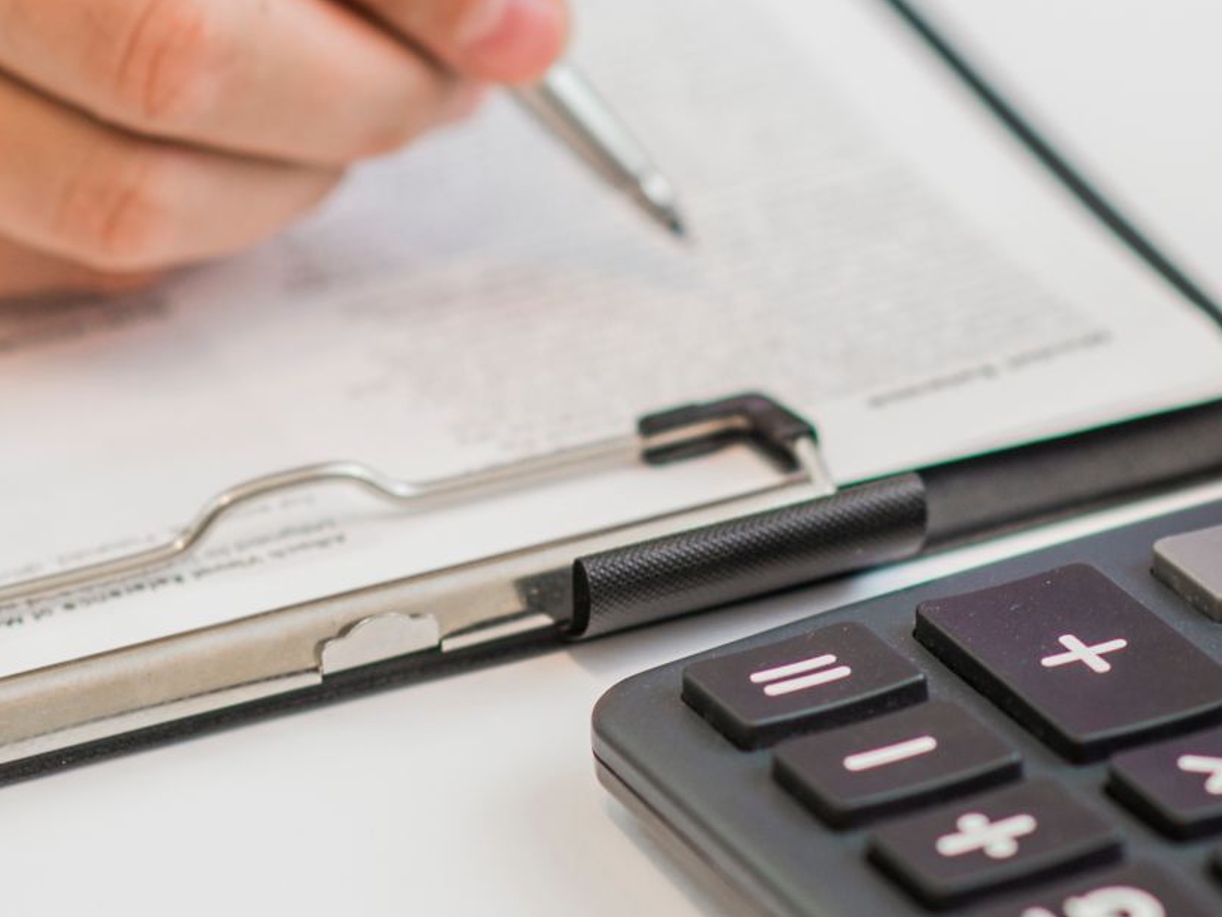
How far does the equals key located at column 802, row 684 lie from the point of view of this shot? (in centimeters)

Approximately 37.2 centimeters

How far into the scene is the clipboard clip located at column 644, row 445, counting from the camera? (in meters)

Approximately 0.428 meters

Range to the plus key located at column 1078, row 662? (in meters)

Approximately 0.374 meters

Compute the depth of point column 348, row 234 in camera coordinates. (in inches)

Approximately 19.3 inches

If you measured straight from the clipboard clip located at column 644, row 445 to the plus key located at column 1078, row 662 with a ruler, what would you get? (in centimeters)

Approximately 7.1 centimeters

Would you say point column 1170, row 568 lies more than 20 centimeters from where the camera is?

Yep

